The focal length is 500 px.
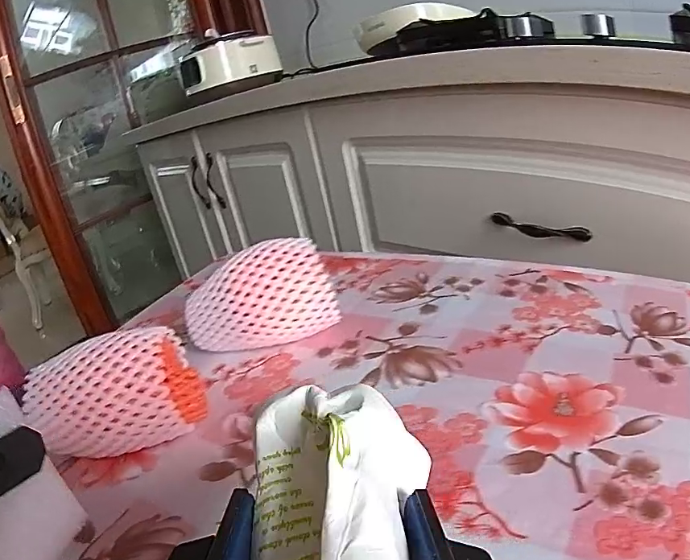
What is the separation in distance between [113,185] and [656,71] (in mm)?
1478

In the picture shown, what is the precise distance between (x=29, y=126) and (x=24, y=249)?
142.7cm

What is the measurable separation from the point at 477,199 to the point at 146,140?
949 mm

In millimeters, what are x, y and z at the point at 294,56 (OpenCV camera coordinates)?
(-155, -734, 1496)

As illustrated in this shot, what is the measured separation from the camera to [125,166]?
4.784ft

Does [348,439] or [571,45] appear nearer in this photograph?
[348,439]

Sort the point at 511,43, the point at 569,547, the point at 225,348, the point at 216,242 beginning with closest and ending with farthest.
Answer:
the point at 569,547 → the point at 225,348 → the point at 511,43 → the point at 216,242

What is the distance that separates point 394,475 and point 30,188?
1.46 metres

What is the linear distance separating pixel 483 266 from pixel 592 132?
0.19m

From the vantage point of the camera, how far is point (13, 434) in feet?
0.46

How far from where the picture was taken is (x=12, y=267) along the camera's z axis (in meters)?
4.05

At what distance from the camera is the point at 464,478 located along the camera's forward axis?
22.8cm

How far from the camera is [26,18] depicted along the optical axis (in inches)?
43.91

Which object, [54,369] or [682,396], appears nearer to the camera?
[682,396]

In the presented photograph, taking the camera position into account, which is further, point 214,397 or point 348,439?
point 214,397

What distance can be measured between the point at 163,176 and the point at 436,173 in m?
0.86

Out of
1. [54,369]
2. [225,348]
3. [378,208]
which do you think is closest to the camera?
[54,369]

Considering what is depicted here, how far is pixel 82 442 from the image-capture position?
272 millimetres

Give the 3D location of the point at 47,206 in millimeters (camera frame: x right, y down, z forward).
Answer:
(-841, -252, 1242)

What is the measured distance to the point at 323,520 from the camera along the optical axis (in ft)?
0.28

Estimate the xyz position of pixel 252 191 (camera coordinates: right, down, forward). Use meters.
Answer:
(-0.180, -0.178, 0.964)

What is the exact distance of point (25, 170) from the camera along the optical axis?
1186 mm

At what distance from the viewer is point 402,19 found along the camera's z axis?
85.2 centimetres
